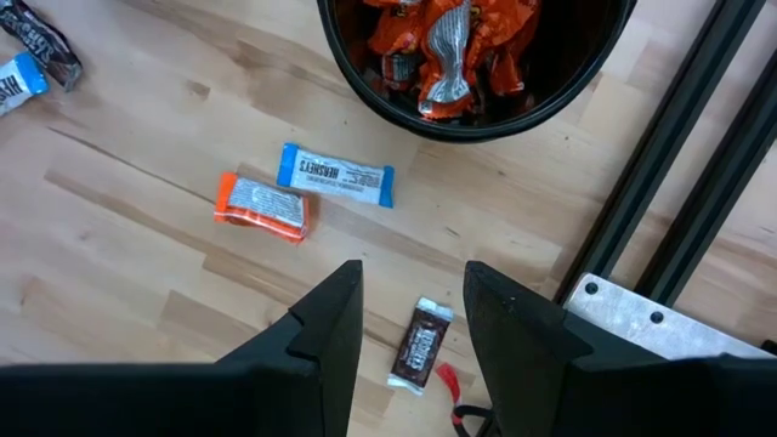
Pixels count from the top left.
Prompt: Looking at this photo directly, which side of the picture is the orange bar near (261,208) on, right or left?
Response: left

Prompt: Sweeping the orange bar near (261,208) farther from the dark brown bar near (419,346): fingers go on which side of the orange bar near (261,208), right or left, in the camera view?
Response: right

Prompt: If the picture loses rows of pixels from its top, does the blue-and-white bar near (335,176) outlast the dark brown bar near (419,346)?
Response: no

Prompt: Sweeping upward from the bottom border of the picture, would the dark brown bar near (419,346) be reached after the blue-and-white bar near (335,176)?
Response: no

